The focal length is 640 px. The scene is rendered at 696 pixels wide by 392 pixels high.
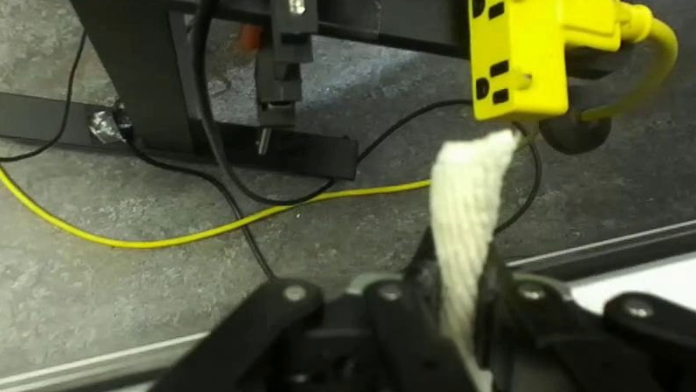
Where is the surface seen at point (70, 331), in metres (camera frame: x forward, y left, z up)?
(1.061, 0.466, -0.226)

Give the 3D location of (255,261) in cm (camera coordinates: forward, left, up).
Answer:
(112.9, 16.3, -11.5)

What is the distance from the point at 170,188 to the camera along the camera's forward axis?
1117mm

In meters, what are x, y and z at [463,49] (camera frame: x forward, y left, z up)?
(0.321, -0.058, 0.074)

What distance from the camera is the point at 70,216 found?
3.550ft

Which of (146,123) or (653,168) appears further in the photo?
(653,168)

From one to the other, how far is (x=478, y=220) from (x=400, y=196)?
1023mm

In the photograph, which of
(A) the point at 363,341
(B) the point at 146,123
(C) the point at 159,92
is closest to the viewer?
(A) the point at 363,341

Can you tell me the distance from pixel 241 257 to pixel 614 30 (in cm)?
90.2

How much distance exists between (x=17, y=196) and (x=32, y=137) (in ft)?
0.39

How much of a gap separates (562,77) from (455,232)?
0.491 ft

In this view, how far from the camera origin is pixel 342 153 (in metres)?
1.11

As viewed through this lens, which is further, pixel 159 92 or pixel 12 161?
pixel 12 161

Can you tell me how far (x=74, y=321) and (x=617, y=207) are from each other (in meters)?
1.01

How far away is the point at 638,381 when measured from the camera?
0.312 feet

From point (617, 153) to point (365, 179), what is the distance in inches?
20.04

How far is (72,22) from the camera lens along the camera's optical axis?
112.8 centimetres

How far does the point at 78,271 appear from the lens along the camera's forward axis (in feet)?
3.53

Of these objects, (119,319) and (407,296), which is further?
(119,319)

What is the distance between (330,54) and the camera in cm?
121.6

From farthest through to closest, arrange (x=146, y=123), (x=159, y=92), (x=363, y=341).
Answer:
(x=146, y=123), (x=159, y=92), (x=363, y=341)

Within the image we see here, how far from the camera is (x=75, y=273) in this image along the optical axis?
1075 mm

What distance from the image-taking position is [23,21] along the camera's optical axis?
43.82 inches
